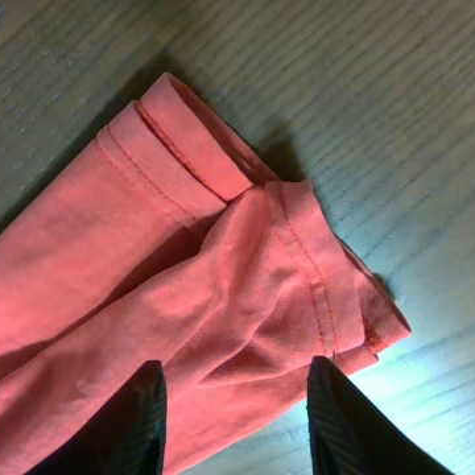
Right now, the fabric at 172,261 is 9.2 centimetres from the gripper tips.
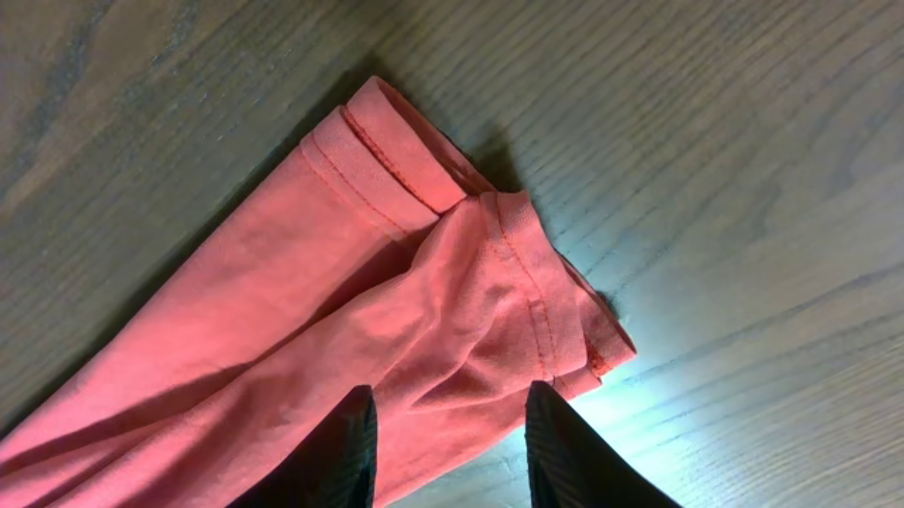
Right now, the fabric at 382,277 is 9.4 centimetres from the gripper tips.
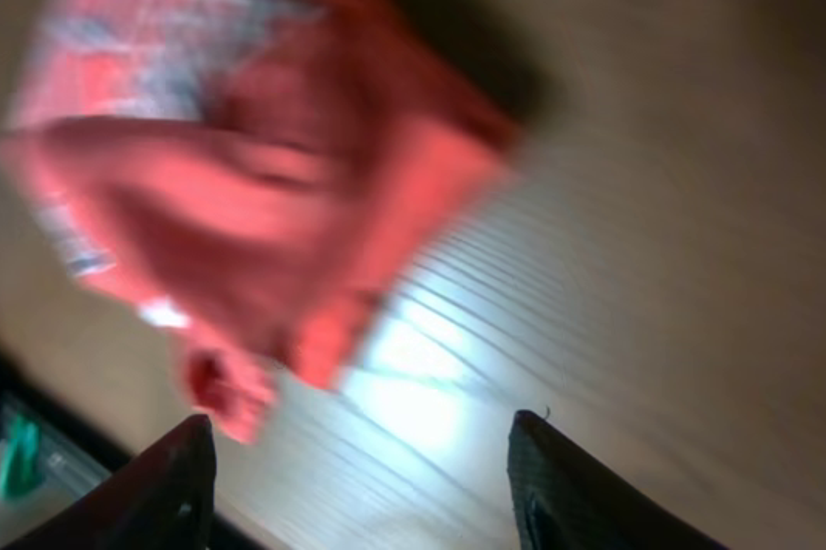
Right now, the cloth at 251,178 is 7.9 centimetres from the gripper tips.
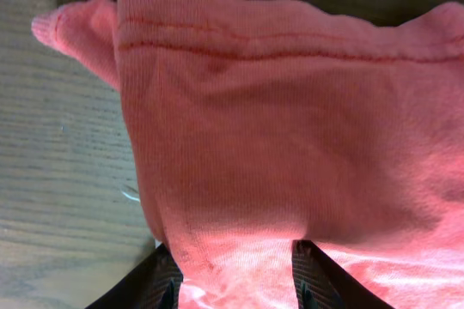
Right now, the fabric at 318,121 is 5.3 centimetres from the gripper tips.
